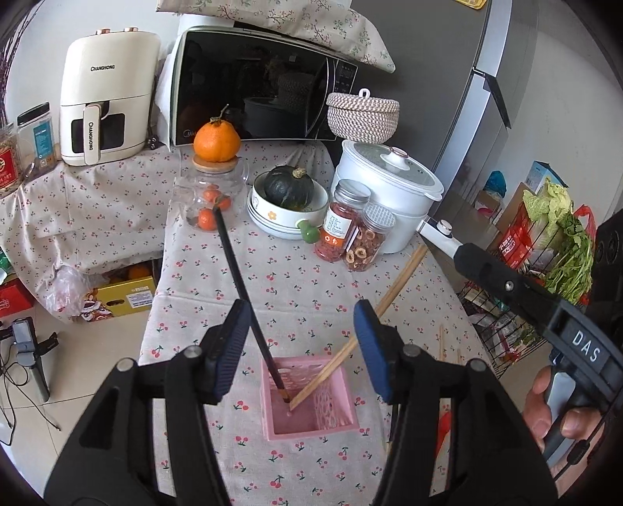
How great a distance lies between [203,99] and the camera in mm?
375

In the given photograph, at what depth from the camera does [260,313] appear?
12.99 inches

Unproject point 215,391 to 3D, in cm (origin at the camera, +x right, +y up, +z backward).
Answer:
(-2.7, -4.7, -6.3)

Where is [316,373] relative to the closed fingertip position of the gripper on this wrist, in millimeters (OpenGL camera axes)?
(17, -98, -91)

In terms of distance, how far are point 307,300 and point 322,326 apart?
0.163ft

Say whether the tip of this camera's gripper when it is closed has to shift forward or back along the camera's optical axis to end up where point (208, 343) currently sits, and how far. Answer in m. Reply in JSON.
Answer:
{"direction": "back", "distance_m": 0.051}

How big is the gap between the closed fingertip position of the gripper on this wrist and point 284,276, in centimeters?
26.5

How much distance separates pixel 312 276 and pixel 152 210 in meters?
0.40

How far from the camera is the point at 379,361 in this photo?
0.07 meters

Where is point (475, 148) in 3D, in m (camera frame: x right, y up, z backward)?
(0.528, 0.293, -0.539)

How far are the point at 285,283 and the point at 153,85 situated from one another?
52.5 cm

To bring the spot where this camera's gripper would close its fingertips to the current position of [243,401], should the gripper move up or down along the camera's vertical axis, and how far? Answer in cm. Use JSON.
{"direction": "down", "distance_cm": 14.9}

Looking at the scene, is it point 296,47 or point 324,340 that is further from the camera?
point 296,47

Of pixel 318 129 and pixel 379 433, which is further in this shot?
pixel 318 129

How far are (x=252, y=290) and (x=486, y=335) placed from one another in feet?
2.02

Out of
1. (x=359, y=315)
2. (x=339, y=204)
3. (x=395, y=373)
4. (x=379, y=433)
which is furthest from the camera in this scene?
(x=339, y=204)

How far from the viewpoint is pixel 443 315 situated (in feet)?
1.33

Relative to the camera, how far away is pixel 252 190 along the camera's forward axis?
1.444ft

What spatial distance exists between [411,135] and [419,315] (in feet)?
1.75

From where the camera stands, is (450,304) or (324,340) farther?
(450,304)

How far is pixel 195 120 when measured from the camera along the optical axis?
15.58 inches

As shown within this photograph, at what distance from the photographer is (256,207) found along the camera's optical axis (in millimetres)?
434

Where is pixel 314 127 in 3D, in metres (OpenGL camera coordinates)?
(0.036, 0.312, -0.580)

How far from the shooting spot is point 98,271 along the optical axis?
0.42 m

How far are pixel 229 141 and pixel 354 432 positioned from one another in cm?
45.6

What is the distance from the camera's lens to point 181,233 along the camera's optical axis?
0.40 m

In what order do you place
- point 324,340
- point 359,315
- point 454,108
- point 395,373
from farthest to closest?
point 454,108 > point 324,340 > point 359,315 > point 395,373
